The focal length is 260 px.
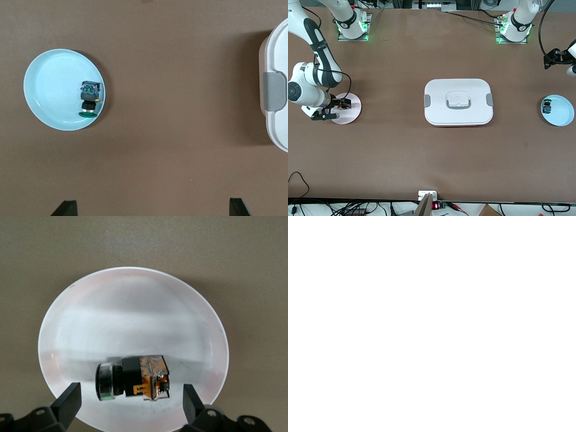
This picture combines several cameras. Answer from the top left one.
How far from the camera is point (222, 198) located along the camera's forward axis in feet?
2.030

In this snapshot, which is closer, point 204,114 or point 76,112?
point 204,114

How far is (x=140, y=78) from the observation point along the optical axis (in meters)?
0.580

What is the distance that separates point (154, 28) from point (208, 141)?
28.3 cm

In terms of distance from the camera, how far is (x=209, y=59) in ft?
1.795

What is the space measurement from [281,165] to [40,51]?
0.616 metres

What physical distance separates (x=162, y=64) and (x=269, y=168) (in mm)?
352

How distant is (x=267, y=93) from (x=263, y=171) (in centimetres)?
27.1

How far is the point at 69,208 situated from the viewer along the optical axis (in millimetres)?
144

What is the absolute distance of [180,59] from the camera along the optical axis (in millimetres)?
557

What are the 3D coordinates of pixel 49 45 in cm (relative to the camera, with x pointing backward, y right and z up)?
(-59.4, -20.8, 13.9)

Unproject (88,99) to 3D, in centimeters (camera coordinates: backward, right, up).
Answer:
(-57.5, -12.0, 1.8)

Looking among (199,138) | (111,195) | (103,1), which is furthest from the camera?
(111,195)

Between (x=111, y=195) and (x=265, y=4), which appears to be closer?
(x=265, y=4)

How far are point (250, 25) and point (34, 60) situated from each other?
0.472 m

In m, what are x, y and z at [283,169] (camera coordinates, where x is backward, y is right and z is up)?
(-0.578, 0.332, -0.146)

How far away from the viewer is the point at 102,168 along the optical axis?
647 millimetres

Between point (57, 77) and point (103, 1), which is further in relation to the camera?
point (57, 77)

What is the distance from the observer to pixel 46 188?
0.683m

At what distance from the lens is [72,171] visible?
66.0 cm

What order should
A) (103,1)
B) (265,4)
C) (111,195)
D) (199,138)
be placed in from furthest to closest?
(111,195)
(199,138)
(103,1)
(265,4)

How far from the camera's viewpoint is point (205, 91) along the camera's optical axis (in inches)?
22.23

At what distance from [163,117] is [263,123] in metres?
0.228
